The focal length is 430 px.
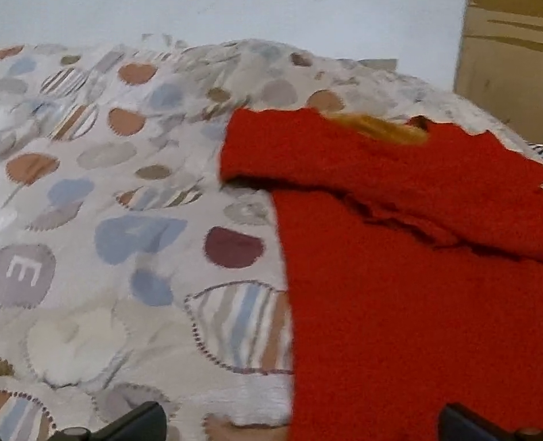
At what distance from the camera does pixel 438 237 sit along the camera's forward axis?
307mm

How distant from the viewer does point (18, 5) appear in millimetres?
1229

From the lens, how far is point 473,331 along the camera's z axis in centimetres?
23.2

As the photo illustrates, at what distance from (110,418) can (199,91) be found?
21.22 inches

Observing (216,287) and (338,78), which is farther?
(338,78)

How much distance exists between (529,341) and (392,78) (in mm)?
725

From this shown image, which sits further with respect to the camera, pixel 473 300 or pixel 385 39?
pixel 385 39

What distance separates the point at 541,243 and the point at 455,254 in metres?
0.08

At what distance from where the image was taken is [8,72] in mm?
605

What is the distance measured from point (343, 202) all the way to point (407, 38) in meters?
1.45

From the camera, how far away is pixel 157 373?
210 mm

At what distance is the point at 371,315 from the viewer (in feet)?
0.77

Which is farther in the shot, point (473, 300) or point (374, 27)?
point (374, 27)

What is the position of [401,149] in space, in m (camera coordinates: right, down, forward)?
(0.153, -0.089, 0.493)

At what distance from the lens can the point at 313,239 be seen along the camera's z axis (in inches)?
11.86

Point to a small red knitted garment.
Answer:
[459,296]

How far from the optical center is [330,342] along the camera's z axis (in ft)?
0.71

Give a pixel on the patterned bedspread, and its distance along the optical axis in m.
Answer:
[28,227], 0.318 m

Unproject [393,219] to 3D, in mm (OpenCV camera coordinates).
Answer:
(96, -2, 330)
